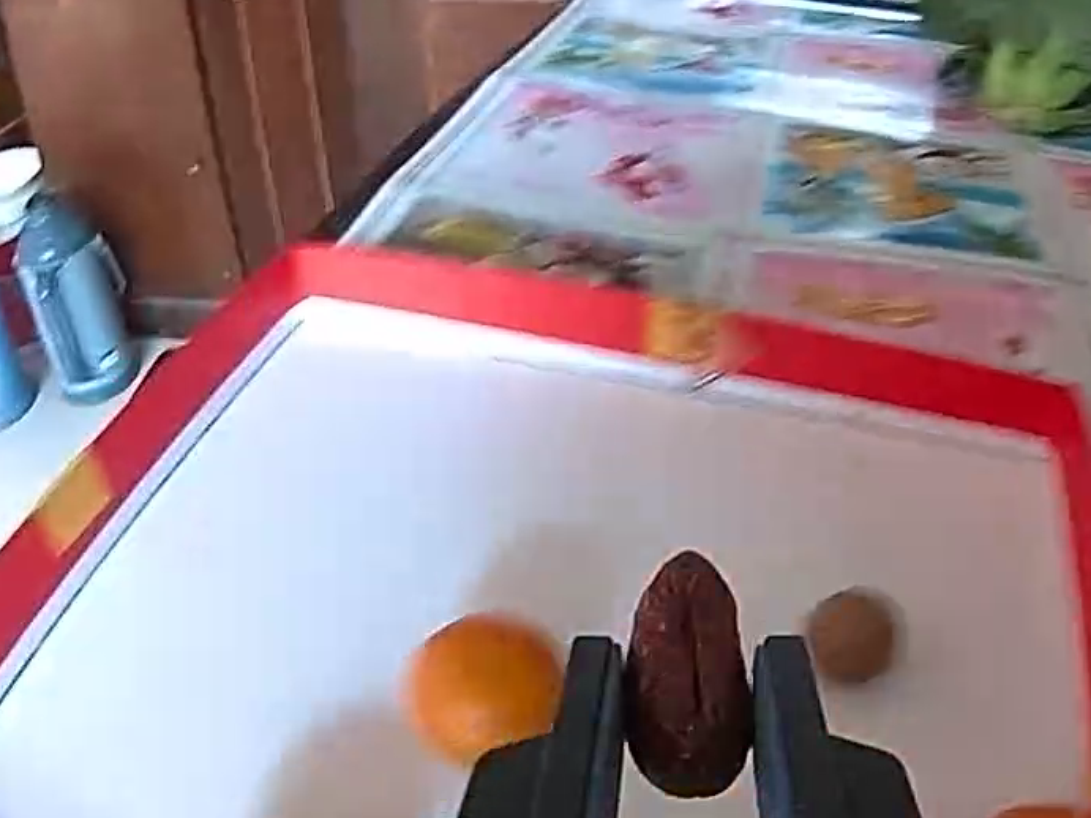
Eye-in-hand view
### To get to the green vegetable, must the dark red dried date move right or left in the picture?
A: right
B: left
A

### The green vegetable is fixed. To meet it, should the brown walnut go farther from the camera or closer to the camera? Choose one of those two.
A: closer
B: farther
B

### Toward the brown walnut: must the dark red dried date shift left or right in the frame?
A: right
B: left
A

### Would you say the green vegetable is closer to the viewer than the dark red dried date, or farther from the viewer?
A: farther
B: closer
A

